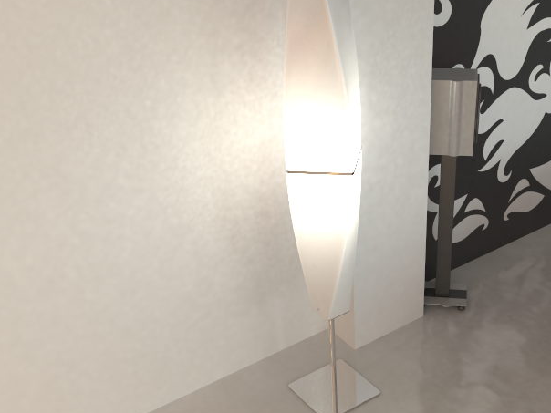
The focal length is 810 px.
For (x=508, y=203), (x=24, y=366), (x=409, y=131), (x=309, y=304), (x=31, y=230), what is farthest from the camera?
(x=508, y=203)

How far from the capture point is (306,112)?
8.56 ft

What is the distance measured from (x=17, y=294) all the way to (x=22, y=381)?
352 millimetres

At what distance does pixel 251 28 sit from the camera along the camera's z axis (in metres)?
2.87

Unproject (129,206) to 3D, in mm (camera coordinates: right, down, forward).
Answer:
(-506, 2, 2862)

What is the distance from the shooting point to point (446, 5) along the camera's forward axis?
3.32 meters

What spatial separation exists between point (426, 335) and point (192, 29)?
1.71 meters

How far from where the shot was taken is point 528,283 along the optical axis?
3.87 meters

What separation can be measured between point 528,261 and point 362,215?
1.26 metres

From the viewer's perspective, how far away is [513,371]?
10.9 feet

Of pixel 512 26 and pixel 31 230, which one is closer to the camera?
pixel 31 230

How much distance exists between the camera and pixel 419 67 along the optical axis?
10.2ft

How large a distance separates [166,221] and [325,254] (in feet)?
1.94

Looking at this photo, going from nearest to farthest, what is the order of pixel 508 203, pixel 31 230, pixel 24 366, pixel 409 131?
1. pixel 31 230
2. pixel 24 366
3. pixel 409 131
4. pixel 508 203

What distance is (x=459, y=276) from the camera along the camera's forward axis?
3.96 meters

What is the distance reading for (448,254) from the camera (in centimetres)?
364

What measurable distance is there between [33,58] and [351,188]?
107 centimetres

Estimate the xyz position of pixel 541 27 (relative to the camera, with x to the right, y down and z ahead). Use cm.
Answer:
(121, -81, 370)

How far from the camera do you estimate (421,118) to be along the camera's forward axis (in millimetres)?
3204

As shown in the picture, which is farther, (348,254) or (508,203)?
(508,203)

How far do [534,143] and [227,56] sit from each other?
6.09 ft

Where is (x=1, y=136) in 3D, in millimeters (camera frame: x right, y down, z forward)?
(-831, -211, 2527)

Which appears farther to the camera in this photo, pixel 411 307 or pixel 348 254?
pixel 411 307
